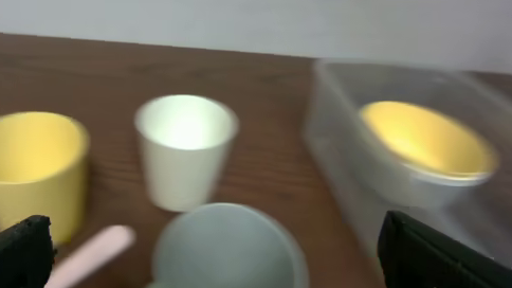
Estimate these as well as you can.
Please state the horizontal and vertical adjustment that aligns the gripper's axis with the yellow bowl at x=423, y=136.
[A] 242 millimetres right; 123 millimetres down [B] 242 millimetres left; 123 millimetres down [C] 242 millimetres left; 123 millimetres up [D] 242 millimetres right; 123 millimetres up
[A] 242 millimetres right; 123 millimetres down
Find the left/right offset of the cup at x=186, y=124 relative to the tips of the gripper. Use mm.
20 millimetres left
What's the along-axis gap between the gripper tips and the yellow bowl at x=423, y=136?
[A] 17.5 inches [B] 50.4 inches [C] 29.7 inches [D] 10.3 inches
[D] 10.3 inches
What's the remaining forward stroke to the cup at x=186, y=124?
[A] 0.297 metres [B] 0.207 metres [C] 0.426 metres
[B] 0.207 metres
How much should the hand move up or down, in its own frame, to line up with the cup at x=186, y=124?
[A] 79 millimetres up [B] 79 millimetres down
[B] 79 millimetres down
